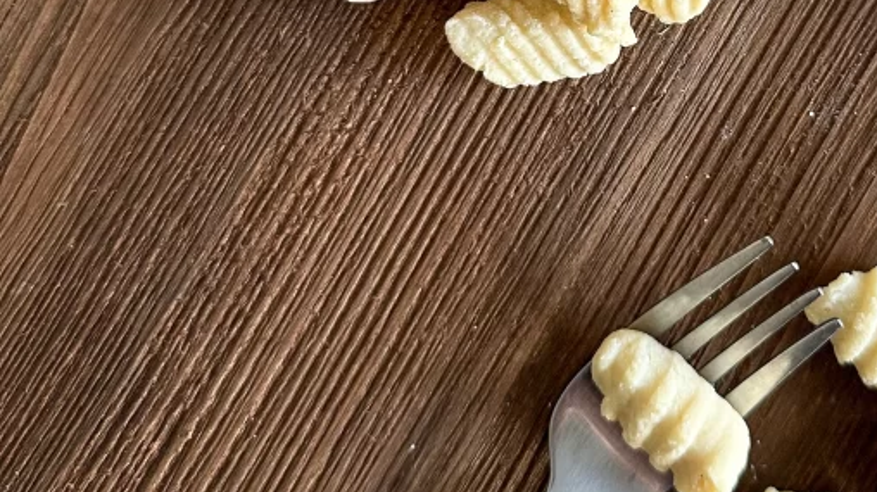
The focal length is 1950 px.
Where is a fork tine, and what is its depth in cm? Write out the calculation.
Pixel: (698, 289)
Edge pixels: (637, 332), (770, 239)
Size in pixels = √((770 - 637)² + (332 - 239)²) = 162 px
True size ≈ 3.2 cm
Depth = focal length · true size / size in pixels = 1950 · 3.2 / 162 = 38.5 cm
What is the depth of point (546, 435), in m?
0.38
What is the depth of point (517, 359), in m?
0.38
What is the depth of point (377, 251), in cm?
38.0
